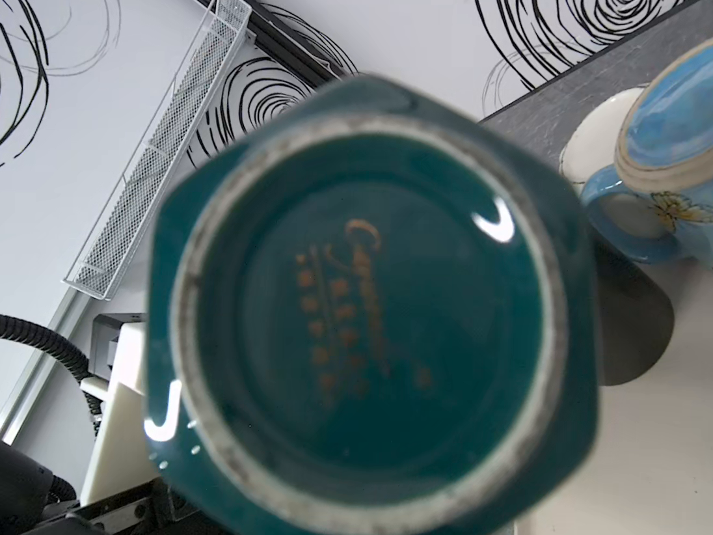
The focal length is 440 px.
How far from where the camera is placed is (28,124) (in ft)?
2.127

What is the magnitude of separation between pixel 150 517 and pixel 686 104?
321mm

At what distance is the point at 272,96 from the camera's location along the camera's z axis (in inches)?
31.26

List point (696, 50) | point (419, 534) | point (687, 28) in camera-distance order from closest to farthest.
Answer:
1. point (419, 534)
2. point (696, 50)
3. point (687, 28)

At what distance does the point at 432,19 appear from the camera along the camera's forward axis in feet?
2.113

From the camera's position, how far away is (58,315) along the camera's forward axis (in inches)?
24.60

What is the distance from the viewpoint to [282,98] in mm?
800

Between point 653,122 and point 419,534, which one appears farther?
point 653,122

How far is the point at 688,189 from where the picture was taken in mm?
197

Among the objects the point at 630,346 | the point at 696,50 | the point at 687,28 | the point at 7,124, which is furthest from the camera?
the point at 7,124

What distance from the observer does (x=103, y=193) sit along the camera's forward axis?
672mm

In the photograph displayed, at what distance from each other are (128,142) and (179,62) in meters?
0.147

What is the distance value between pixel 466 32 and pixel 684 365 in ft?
1.708

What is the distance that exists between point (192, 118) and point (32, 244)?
11.06 inches

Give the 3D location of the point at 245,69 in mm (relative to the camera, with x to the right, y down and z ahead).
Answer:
(-185, -308, 780)

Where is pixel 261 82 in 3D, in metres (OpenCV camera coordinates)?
(-0.160, -0.293, 0.788)

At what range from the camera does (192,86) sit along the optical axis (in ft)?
2.336

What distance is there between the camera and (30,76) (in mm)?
656

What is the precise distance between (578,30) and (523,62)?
3.40 inches

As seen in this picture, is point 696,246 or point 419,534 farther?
point 696,246

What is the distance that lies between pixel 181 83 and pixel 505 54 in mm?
476

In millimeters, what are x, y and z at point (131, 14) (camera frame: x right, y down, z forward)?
(-339, -354, 712)

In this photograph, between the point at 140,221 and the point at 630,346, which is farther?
the point at 140,221
